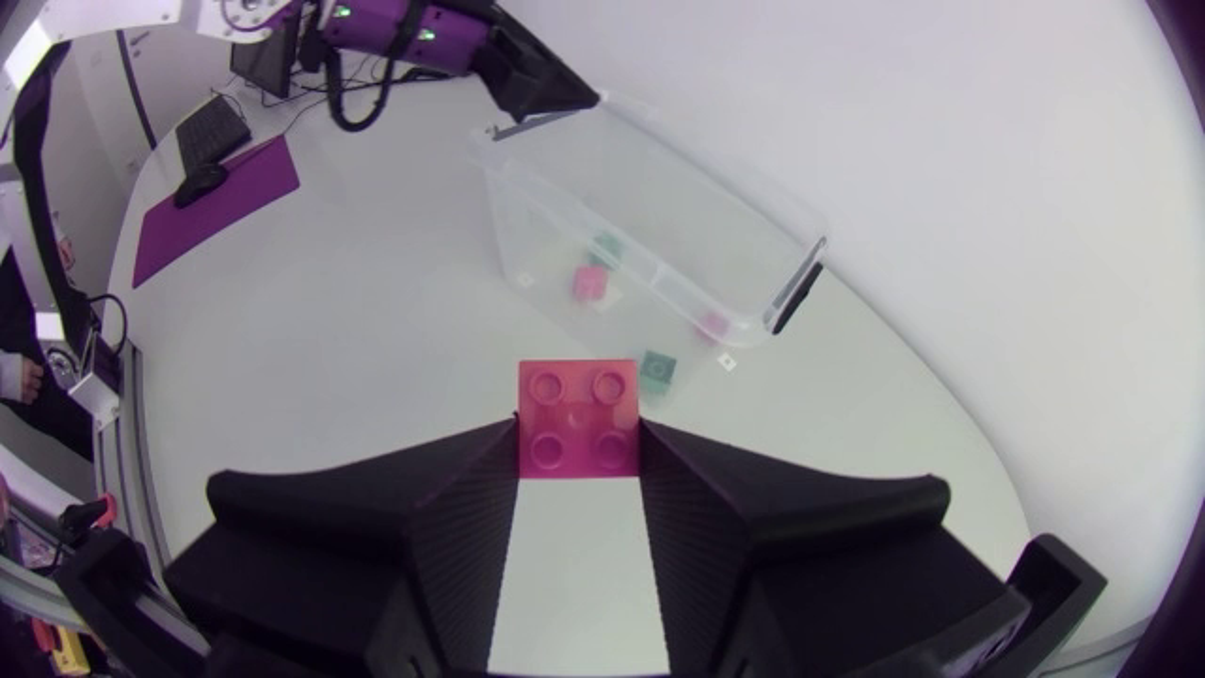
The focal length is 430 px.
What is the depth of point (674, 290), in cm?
25.1
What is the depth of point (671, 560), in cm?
7.1
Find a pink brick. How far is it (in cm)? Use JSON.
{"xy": [578, 394], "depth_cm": 10.8}
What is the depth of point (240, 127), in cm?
61.2
